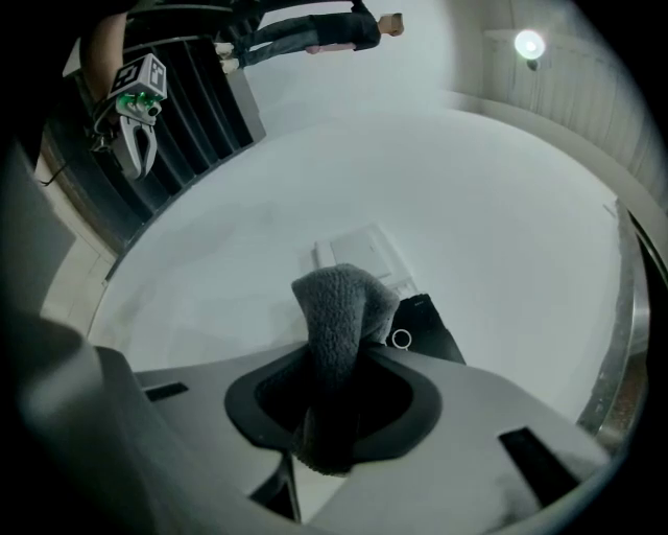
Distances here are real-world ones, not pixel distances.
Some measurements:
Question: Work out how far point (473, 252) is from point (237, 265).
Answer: Somewhere around 28.2 cm.

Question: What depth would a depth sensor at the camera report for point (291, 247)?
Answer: About 19.0 cm.

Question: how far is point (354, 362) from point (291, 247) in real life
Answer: Roughly 14.8 cm.

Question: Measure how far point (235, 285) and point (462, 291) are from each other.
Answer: Straight line: 24.0 cm.

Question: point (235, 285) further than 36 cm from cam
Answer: No.

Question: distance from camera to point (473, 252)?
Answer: Close to 13.2 cm.

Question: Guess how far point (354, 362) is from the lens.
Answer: That's 8.1 cm.

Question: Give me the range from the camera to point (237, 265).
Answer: It's about 19.2 cm away.

